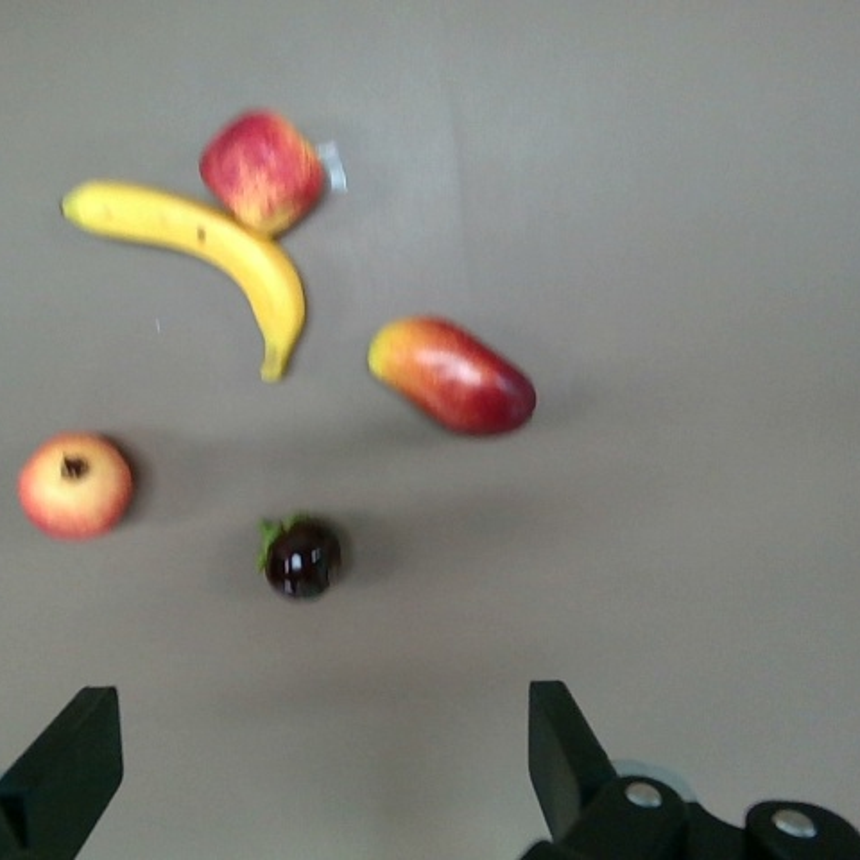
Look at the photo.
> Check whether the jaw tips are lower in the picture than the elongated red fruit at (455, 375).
Yep.
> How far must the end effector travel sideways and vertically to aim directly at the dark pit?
Roughly 19.6 centimetres left and 1.4 centimetres up.
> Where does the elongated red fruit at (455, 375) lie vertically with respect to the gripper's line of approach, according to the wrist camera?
About 7.7 centimetres up.
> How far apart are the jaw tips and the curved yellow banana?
Around 37.3 centimetres to the curved yellow banana.
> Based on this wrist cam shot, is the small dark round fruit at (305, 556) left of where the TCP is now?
yep
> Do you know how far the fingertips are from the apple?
Estimated at 35.8 centimetres.
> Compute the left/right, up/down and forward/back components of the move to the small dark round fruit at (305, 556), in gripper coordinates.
You'd move 4.0 centimetres left, 5.5 centimetres down and 34.2 centimetres forward.
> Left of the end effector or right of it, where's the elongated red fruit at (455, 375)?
Easy: right.
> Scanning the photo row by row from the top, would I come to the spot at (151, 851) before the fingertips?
Nope.
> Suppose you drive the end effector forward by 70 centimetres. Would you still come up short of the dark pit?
nope
